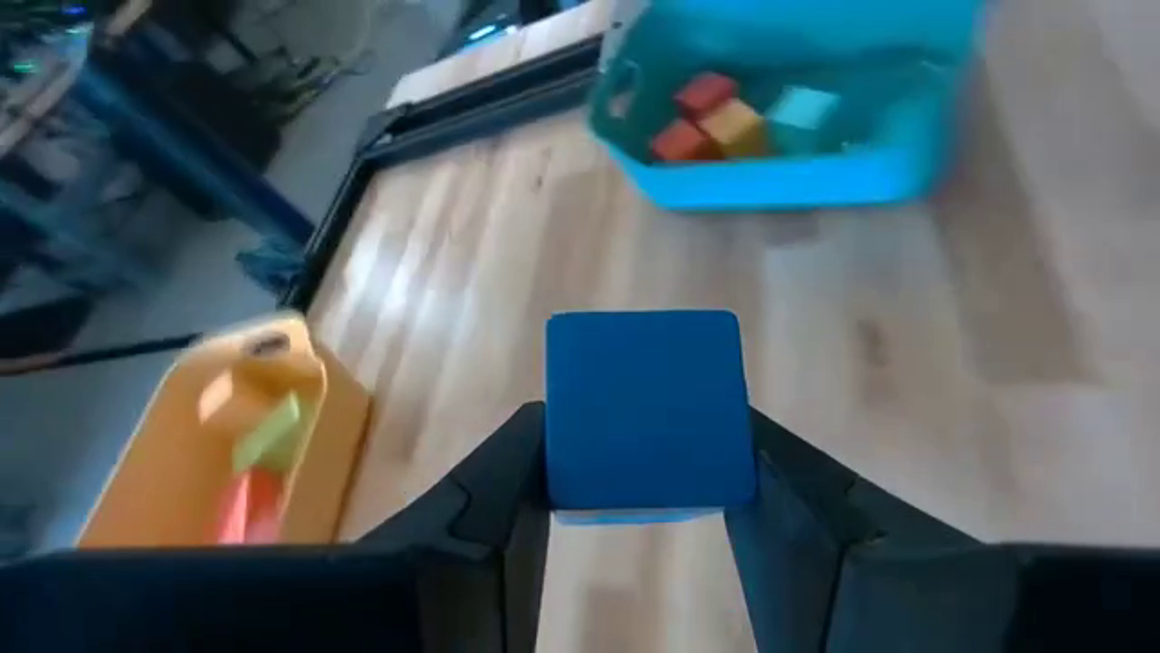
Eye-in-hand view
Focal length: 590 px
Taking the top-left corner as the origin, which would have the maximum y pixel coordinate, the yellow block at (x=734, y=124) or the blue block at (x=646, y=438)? the blue block
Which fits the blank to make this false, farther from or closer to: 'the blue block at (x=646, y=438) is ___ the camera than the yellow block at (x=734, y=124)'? farther from
